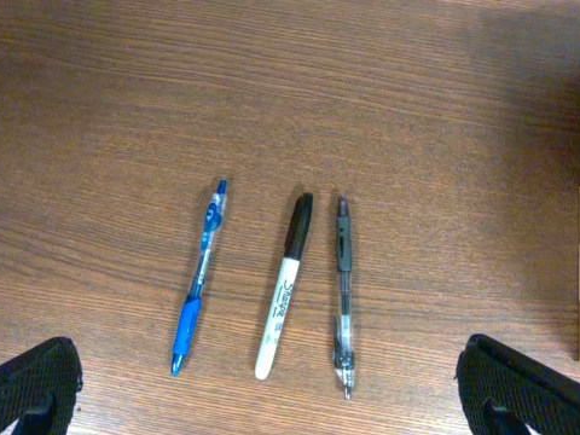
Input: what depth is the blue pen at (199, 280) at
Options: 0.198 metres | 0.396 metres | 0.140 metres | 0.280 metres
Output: 0.280 metres
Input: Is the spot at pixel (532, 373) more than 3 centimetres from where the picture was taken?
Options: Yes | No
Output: Yes
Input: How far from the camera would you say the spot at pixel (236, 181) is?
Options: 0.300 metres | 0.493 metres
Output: 0.300 metres
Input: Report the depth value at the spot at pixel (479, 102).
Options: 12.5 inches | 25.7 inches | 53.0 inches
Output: 12.5 inches
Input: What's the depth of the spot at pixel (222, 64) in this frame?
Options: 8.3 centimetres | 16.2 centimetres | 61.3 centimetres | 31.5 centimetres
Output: 31.5 centimetres
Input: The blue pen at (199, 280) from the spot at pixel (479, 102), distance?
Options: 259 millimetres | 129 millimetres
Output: 259 millimetres
